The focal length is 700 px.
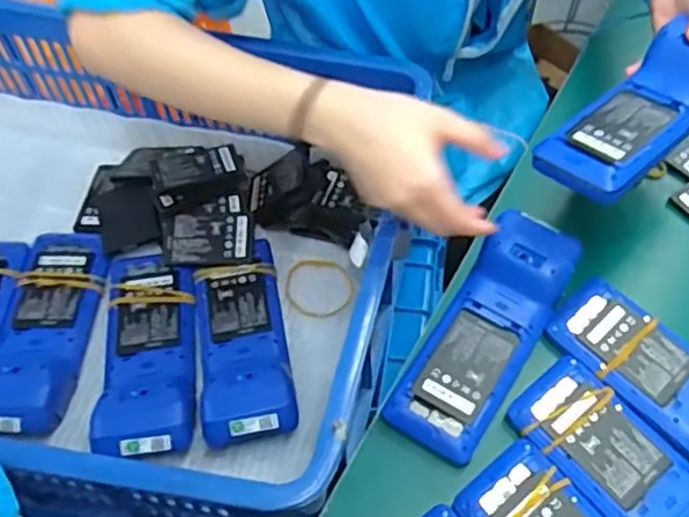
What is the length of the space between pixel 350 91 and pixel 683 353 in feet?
1.16

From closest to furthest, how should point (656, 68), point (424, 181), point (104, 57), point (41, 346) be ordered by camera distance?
point (424, 181)
point (104, 57)
point (656, 68)
point (41, 346)

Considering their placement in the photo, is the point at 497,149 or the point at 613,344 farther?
the point at 613,344

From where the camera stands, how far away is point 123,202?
2.526ft

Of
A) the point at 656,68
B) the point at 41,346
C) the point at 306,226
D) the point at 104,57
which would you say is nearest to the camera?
the point at 104,57

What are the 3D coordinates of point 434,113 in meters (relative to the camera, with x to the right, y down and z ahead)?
(0.063, -0.101, 0.486)

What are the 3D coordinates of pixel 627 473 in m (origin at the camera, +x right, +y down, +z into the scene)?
(0.216, 0.165, 0.516)

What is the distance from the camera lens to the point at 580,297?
0.61 m

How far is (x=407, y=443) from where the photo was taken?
55.9 cm

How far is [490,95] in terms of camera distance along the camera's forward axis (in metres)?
0.88

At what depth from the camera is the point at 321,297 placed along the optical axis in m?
0.72

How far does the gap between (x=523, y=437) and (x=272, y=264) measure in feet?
1.07

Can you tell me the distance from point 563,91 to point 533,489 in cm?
48.9

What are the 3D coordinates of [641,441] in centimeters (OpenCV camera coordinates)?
(23.4, 14.4, 53.0)

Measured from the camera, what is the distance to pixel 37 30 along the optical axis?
28.28 inches

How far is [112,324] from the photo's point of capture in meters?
0.69

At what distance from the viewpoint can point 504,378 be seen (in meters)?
0.57

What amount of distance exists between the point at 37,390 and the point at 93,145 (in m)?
0.32

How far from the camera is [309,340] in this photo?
69.9cm

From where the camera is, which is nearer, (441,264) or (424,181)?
(424,181)

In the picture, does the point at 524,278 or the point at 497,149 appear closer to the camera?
the point at 497,149

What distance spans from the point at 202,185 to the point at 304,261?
12.9cm

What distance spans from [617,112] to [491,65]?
1.154 ft
